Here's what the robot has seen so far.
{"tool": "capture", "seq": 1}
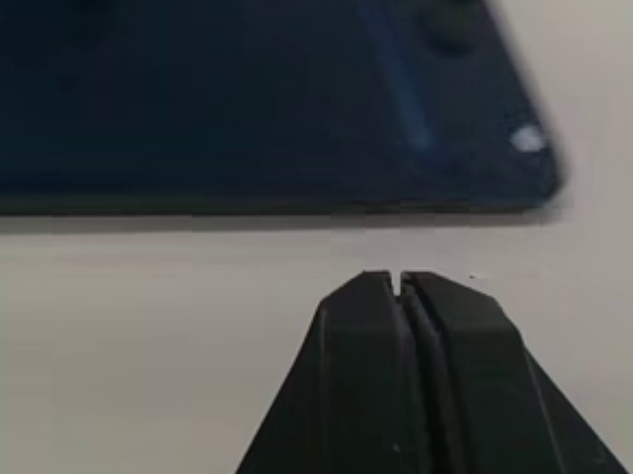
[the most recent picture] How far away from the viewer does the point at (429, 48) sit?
192 mm.
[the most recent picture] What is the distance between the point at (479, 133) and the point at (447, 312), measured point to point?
112 mm.
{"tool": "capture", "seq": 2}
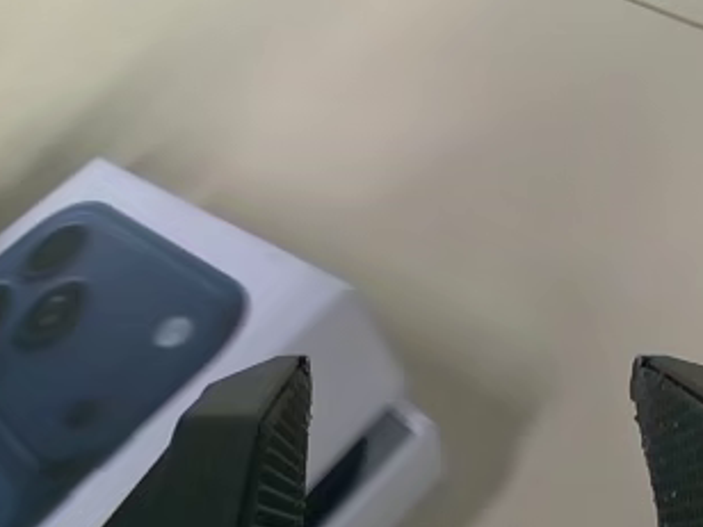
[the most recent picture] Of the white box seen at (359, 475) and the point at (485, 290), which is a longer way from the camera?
The point at (485, 290).
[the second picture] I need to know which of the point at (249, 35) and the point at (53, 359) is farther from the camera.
The point at (249, 35).
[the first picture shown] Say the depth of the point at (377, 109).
177 mm.
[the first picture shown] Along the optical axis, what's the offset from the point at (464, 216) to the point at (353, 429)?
-109 mm.
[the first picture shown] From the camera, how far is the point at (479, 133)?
185 mm.
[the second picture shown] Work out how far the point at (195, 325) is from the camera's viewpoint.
152 mm.
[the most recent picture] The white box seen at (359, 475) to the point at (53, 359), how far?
57 mm.
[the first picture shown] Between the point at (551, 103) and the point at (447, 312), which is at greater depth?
The point at (551, 103).
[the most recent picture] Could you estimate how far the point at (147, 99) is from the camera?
261 mm.
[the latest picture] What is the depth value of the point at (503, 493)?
156 mm.
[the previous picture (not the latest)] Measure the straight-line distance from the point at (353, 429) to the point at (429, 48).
140 mm.
